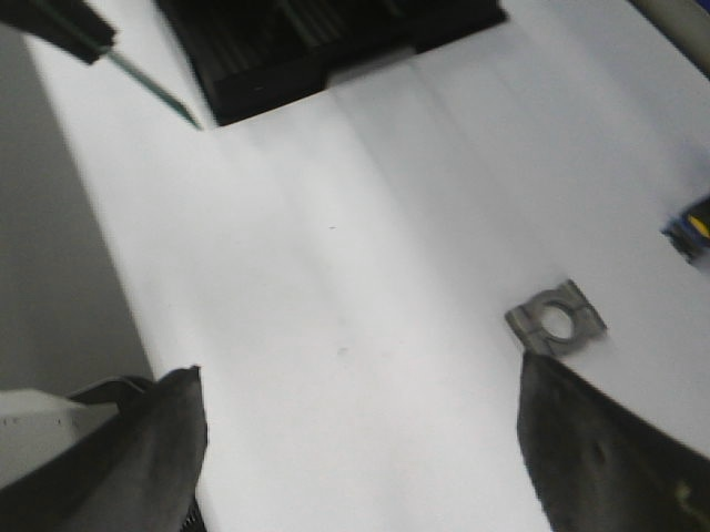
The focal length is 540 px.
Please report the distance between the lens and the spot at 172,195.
393 millimetres

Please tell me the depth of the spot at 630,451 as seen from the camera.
77 millimetres

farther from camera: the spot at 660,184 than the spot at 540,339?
yes

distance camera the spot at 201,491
311 millimetres

